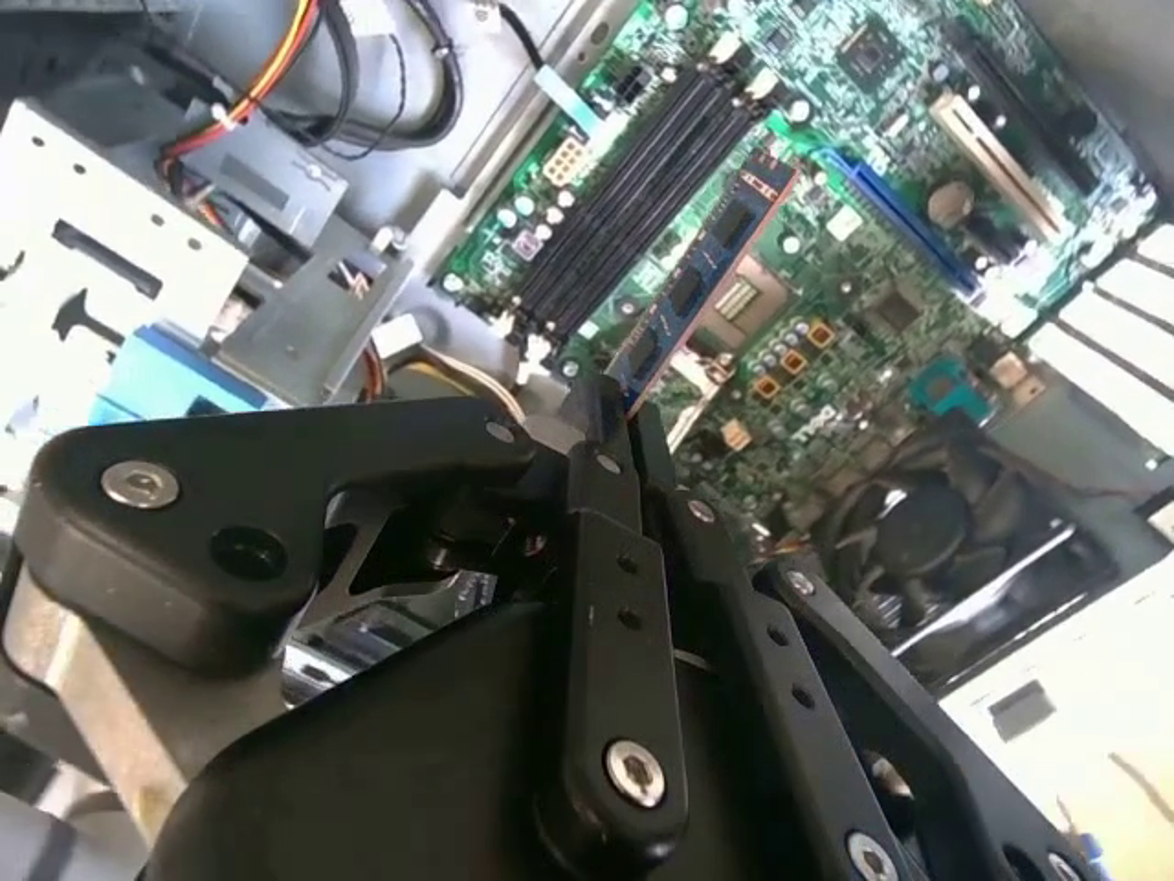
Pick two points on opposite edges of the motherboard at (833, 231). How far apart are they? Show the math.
Physical size: about 25.1 cm
Edge pixels: (607, 49), (1036, 394)
Size in pixels = sqrt((1036 - 607)^2 + (394 - 49)^2) = 551 px
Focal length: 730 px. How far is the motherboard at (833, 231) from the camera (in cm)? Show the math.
Depth = focal length * physical size / size in pixels = 730 * 25.1 / 551 = 33.3 cm
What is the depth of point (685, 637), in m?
0.099
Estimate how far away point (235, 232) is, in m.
0.322
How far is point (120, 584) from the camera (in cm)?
6.3
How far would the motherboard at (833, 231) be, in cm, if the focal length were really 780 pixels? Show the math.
Depth = focal length * physical size / size in pixels = 780 * 25.1 / 551 = 35.5 cm
